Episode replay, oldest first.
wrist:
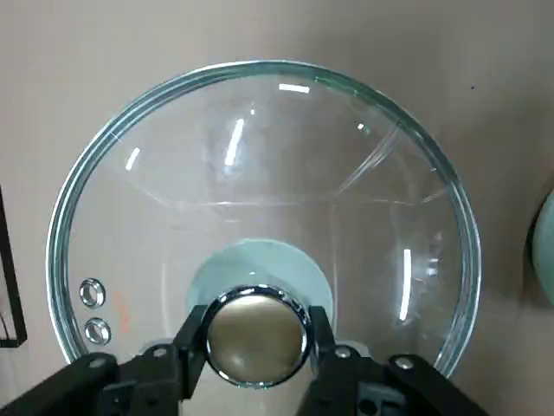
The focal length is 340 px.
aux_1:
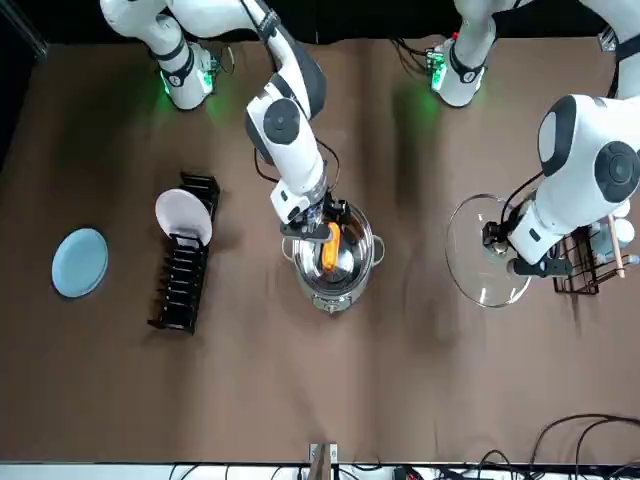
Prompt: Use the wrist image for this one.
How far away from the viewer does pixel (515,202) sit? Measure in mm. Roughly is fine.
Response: 394

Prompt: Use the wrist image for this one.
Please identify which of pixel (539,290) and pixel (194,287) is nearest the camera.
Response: pixel (194,287)

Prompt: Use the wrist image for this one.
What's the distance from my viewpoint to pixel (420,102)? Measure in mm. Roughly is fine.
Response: 366

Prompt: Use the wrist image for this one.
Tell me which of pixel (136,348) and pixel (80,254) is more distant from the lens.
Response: pixel (136,348)

